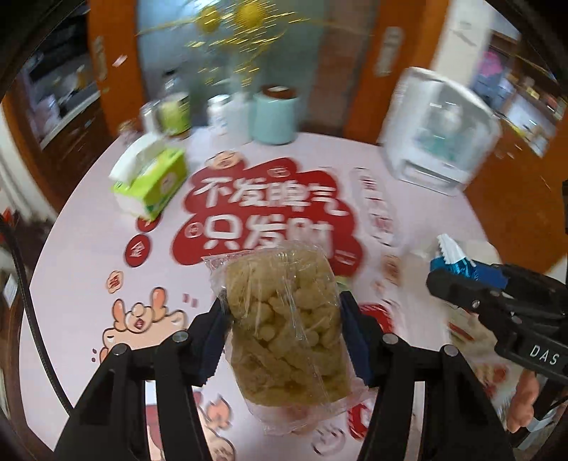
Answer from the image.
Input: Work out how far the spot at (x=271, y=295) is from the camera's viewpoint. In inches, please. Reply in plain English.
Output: Estimated at 3.9 in.
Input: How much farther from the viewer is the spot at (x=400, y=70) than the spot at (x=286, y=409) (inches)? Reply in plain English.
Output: About 11.6 in further away.
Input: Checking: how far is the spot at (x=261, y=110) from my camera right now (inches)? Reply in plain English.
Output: Close to 16.9 in.
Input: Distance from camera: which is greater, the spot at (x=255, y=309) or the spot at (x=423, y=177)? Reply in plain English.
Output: Farther: the spot at (x=423, y=177)
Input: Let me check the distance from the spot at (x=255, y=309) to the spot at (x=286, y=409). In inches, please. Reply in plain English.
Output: About 2.2 in.
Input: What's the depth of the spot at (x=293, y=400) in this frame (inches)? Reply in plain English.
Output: Estimated at 3.4 in.
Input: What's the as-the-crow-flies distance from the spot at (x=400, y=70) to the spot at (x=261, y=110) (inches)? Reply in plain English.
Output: roughly 15.7 in
